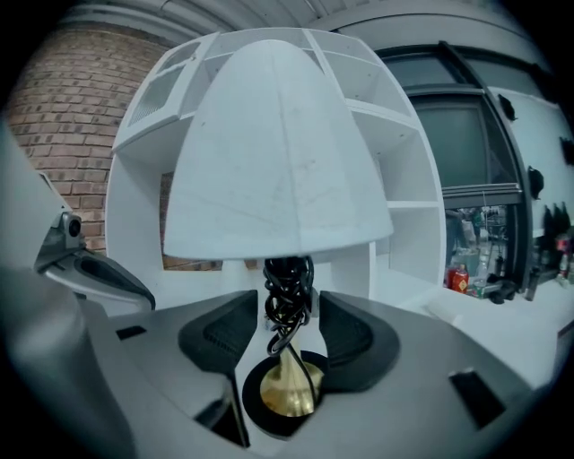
Question: Next, the distance between the surface at (201, 283) and the surface at (375, 269). I need it in cm.
Answer: 54.2 centimetres

Question: Distance between the surface at (363, 116) and the surface at (225, 306) please
I need it in cm.
Answer: 44.0 centimetres

Question: If I'm looking through this camera, how far away is the surface at (289, 281) in cm?
Answer: 9.9 centimetres

Question: If I drew a straight line from the surface at (289, 281) to the surface at (193, 281), how long would it be in cm?
Answer: 51.3 centimetres

Question: Tell me how far into the scene the surface at (225, 306) sits, measured from the camera. I need it in cm.
Answer: 6.1 centimetres

